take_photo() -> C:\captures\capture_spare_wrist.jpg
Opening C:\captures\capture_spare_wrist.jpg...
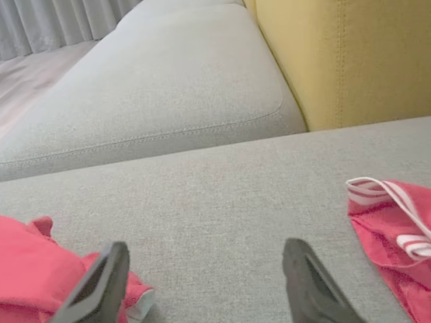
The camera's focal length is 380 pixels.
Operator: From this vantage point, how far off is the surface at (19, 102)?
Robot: 90.2 inches.
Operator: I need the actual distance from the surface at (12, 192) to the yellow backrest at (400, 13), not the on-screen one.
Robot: 19.7 inches.
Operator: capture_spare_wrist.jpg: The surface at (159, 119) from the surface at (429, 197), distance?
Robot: 18.0 inches.
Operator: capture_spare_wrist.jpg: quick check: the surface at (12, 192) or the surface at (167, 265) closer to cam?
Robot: The surface at (167, 265).
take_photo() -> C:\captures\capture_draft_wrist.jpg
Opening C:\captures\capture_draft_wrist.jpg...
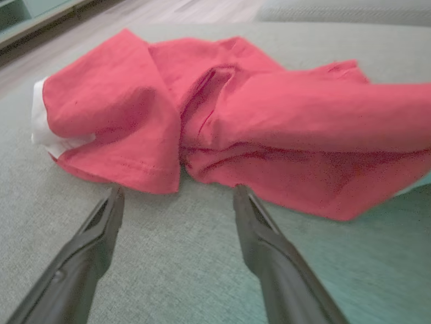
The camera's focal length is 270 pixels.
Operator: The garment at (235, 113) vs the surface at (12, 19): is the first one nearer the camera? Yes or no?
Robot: Yes.
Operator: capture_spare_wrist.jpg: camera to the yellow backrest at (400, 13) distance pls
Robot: 19.1 inches.
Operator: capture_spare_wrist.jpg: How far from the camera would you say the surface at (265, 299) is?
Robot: 8.9 inches.
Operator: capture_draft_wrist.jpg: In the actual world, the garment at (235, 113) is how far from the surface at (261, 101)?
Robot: 0.6 inches.
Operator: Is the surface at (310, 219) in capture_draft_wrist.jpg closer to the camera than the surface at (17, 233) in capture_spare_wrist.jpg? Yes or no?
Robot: Yes.
